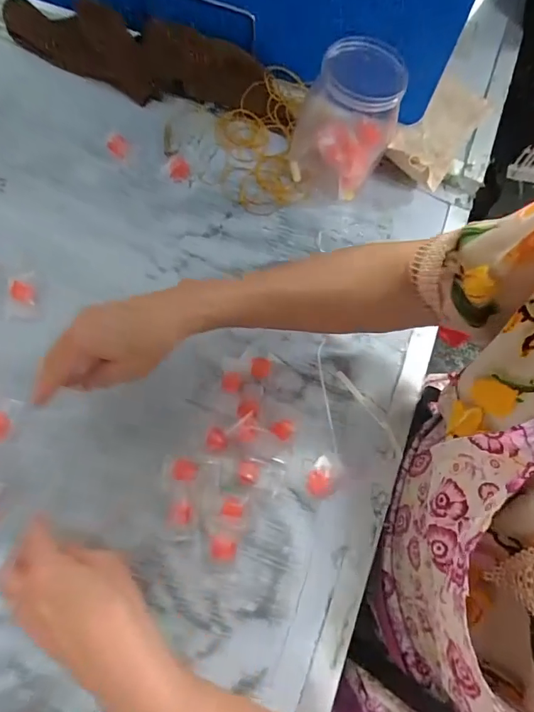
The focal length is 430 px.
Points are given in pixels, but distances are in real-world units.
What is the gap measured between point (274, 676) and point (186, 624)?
0.272 ft

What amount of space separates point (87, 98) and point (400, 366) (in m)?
0.48

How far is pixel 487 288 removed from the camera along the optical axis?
277 mm

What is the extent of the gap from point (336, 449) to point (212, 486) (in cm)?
12.2

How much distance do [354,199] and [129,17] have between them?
362mm

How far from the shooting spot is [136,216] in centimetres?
49.0

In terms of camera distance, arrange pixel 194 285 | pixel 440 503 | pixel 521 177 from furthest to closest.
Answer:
pixel 521 177, pixel 194 285, pixel 440 503

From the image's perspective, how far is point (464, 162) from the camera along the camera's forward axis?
52.8 cm

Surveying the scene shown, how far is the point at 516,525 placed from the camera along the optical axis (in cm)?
23.7

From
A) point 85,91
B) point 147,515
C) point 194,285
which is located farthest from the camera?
point 85,91

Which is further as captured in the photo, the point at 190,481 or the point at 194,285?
the point at 190,481

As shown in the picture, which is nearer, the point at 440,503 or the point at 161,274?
the point at 440,503

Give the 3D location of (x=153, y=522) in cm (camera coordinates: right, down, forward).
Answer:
(-10.2, 15.0, 39.2)

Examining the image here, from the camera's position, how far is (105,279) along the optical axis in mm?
460

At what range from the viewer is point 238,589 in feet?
1.24

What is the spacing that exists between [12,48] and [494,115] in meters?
0.62

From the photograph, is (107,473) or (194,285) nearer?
(194,285)

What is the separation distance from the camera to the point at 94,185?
49.4 cm

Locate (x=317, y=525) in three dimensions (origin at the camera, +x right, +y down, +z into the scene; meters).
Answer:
(0.046, 0.155, 0.398)

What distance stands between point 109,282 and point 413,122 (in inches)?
15.78

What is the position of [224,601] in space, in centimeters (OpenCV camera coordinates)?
(-3.6, 21.1, 37.4)

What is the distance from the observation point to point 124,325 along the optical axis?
0.33 metres

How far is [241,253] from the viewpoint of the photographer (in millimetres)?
478
